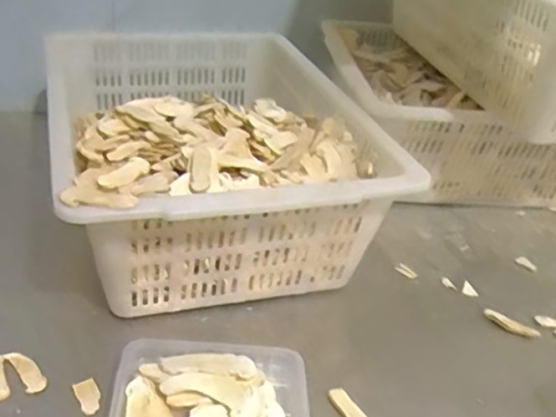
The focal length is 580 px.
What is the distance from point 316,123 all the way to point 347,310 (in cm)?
26.7

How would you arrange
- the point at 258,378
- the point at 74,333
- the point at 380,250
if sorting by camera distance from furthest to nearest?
the point at 380,250
the point at 74,333
the point at 258,378

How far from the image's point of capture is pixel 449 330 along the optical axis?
72.9 cm

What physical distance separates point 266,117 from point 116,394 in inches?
16.81

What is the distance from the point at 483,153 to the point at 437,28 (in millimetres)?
199

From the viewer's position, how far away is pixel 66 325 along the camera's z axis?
0.640m

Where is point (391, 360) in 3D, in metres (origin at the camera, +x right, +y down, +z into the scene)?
(0.131, 0.176, 0.674)

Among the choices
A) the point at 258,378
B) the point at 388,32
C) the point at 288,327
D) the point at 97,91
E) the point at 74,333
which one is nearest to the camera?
the point at 258,378

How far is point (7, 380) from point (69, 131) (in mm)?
280

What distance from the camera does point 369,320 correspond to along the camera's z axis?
0.724m

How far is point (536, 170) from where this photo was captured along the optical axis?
36.14 inches

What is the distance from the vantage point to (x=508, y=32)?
755 mm

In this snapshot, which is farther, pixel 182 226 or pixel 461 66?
pixel 461 66

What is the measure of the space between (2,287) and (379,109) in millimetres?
536

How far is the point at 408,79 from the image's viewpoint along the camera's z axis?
976 mm

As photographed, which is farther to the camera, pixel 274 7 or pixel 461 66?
pixel 274 7

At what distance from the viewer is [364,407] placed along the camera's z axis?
2.018ft

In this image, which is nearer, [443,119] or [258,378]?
[258,378]

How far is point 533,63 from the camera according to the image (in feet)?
2.366

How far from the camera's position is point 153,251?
0.595 meters

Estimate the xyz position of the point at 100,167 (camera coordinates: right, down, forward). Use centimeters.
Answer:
(-18.5, -4.3, 59.3)

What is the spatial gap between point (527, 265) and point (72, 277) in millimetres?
627

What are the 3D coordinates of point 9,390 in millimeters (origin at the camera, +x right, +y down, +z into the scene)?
(-266, 181, 558)
